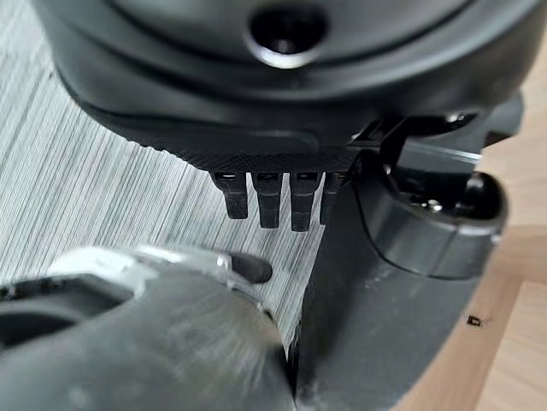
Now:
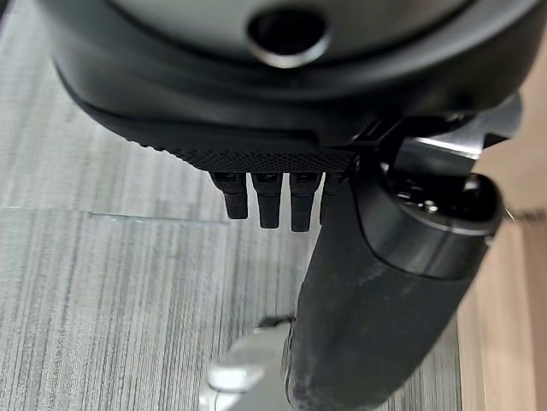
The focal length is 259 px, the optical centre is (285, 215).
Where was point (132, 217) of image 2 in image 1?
hidden
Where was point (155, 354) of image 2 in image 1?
[83, 236]
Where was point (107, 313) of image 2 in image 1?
[44, 182]
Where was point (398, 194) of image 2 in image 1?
on the gripper
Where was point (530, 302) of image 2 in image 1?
hidden
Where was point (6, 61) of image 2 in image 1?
out of view
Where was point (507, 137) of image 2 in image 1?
on the gripper
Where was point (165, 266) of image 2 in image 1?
[115, 159]
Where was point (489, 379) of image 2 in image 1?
hidden
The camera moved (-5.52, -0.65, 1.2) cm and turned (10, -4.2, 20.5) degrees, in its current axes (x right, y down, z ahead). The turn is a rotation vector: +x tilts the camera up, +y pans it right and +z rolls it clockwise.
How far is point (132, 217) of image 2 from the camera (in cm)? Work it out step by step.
Match in image 1: hidden, so can't triangulate
Estimated depth ≈ 54.7 cm
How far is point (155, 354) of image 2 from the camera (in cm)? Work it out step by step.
Match in image 1: (83, 236)
Lens distortion: small
With the camera's turn undone = (83, 236) rotated by (-10, 4.2, -20.5) degrees = (130, 347)
Parallax in x = 130 - 155 = -25 px
Pixels from centre = 130 - 285 = -155 px
Depth = (focal length · move right - pixels from centre · move ahead) / parallax = (259 · (-5.52) - (-155) · 1.2) / (-25) = (-1429.68 - (-186)) / (-25) = -1243.68 / (-25) = 49.7 cm
